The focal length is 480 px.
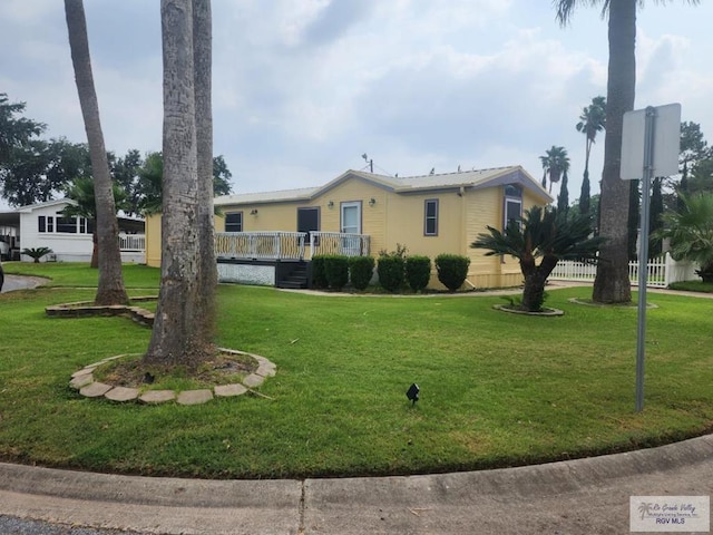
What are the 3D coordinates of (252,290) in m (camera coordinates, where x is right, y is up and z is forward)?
(-2.91, -0.64, 13.52)

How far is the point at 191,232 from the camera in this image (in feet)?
14.6

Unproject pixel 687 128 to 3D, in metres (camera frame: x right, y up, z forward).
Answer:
(26.91, 11.26, 39.28)

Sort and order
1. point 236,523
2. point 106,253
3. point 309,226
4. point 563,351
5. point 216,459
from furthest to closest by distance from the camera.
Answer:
point 309,226
point 106,253
point 563,351
point 216,459
point 236,523

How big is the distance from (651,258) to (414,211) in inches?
412

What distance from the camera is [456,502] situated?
8.80 feet

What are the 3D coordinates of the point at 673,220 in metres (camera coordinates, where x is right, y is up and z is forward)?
(10.47, 1.56, 15.98)

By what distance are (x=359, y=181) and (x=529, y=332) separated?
34.9 ft

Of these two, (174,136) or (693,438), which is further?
(174,136)

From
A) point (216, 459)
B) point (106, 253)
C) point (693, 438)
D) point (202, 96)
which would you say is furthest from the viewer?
point (106, 253)

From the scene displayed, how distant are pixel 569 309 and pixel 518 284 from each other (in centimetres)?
635

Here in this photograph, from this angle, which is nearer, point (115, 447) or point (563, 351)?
point (115, 447)

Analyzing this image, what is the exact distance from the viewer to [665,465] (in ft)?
10.3

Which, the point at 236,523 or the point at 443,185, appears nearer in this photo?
the point at 236,523

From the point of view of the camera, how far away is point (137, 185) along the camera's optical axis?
134 feet

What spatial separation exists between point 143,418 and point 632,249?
2682 cm

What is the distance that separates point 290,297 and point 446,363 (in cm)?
722

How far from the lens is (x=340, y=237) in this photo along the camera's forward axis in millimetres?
15734

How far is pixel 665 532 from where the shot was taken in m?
2.47

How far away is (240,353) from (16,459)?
2.32 m

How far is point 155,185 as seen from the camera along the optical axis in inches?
706

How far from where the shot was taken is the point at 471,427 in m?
3.47

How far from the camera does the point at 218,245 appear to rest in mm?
17297
